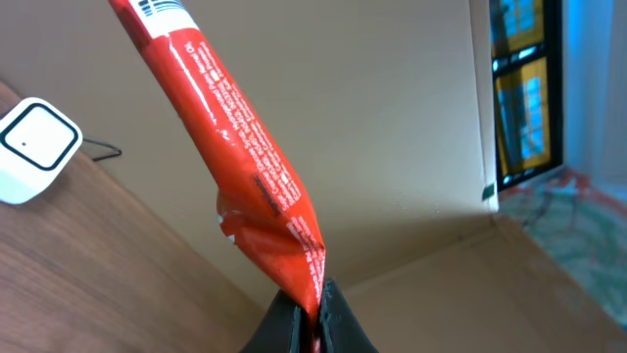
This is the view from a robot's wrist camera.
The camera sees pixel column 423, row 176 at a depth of 0.77 metres.
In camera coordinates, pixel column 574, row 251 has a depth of 1.91 metres.
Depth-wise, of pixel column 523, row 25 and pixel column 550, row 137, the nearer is pixel column 523, row 25.
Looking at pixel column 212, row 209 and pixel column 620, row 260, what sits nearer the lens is pixel column 212, row 209.
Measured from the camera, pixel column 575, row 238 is 1.95 metres away.
